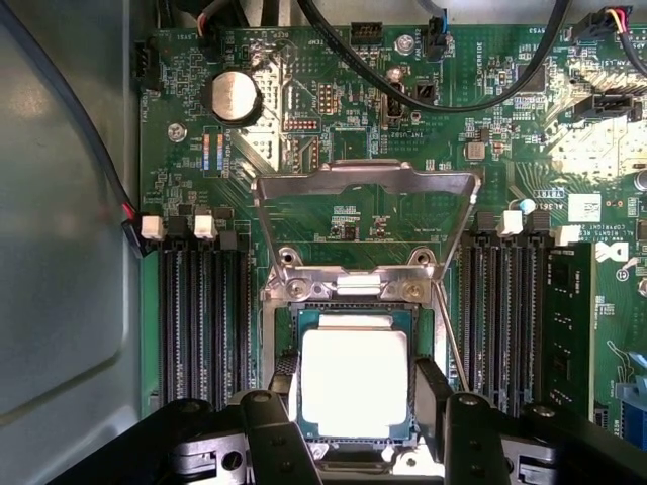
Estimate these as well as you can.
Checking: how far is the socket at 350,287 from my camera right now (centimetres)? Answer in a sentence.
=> The camera sees the socket at 350,287 at a depth of 15.9 cm.
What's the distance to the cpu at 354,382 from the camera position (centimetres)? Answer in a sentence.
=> From the lens, the cpu at 354,382 is about 15.8 cm away.
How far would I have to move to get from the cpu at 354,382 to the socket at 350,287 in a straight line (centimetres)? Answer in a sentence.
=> distance from the cpu at 354,382 to the socket at 350,287 is roughly 3.8 cm
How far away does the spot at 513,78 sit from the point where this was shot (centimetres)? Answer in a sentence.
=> The spot at 513,78 is at a depth of 16.2 cm.
